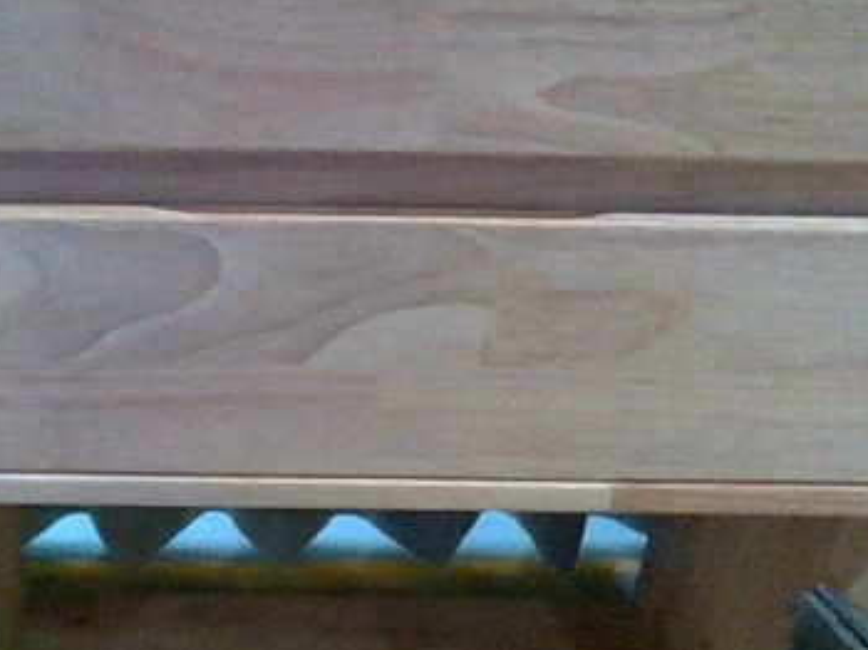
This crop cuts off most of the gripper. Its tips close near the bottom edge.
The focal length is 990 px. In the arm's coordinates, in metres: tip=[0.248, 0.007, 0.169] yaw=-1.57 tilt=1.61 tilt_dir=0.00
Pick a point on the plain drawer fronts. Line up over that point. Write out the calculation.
Plain drawer fronts: at (348, 343)
Where the gripper would land: below the picture
Offset right in the picture ≈ 0.012 m
Offset up in the picture ≈ 0.326 m
Picture right, in the arm's axes = (cos(yaw), sin(yaw)) = (cos(-1.57), sin(-1.57)) = (0.001, -1.000)
Picture up, in the arm's axes = (-sin(yaw), cos(yaw)) = (1.000, 0.001)
Move = offset right · picture right + offset up · picture up = 0.012 · (0.001, -1.000) + 0.326 · (1.000, 0.001) = (0.326, -0.012) m
New position = tip + move = (0.248, 0.007) + (0.326, -0.012) = (0.574, -0.005) m
Length of the move = √(0.326² + (-0.012)²) = 0.326 m
Lined up before the move (within 0.02 m)? 0.326 ≥ 0.02, so no
